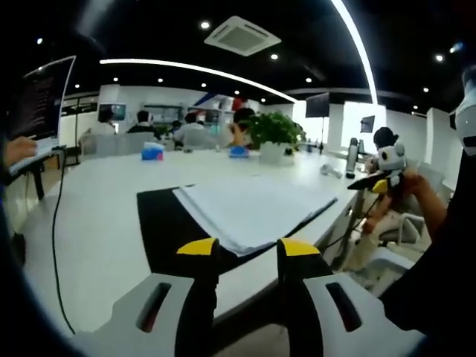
In the camera's image, would moving the monitor at (117, 108) straight to the right head it toward the potted plant at (273, 132)?
[A] no [B] yes
Answer:
B
If the robot kept only the right half of the image, would the monitor at (117, 108) still be visible?
[A] no [B] yes
Answer:
A
